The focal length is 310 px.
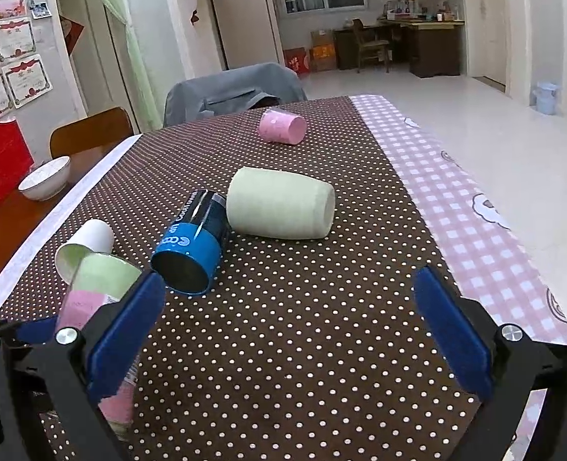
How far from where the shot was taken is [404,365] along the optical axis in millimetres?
212

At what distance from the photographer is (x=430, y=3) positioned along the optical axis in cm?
328.5

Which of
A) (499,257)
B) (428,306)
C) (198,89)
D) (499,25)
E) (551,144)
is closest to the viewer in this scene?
(428,306)

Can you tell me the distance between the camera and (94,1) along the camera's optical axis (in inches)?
61.70

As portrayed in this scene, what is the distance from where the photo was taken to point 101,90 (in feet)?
6.52

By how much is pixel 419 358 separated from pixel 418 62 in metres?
3.99

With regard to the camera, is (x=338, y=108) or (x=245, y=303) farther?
(x=338, y=108)

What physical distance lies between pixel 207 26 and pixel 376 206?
3.33 meters

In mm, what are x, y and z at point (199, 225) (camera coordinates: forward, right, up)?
(308, -85, 4)

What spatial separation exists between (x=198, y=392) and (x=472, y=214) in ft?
1.12

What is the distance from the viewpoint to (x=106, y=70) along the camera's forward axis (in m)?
1.92

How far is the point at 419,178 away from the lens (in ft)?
1.32

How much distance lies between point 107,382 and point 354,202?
1.161 ft

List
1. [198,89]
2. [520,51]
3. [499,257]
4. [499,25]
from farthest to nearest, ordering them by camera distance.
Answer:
[499,25] → [520,51] → [198,89] → [499,257]

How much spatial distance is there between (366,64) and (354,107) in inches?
159.84

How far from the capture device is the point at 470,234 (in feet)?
0.99

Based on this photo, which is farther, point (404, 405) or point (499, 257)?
point (499, 257)

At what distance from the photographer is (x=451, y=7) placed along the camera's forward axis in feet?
9.31

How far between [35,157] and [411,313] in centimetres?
151.3

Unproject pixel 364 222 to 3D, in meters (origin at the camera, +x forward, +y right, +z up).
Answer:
(0.355, 0.094, 0.008)

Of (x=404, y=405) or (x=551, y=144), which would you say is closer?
(x=404, y=405)

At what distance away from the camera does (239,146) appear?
0.60m

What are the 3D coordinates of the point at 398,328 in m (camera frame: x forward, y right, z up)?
(0.239, 0.094, -0.084)
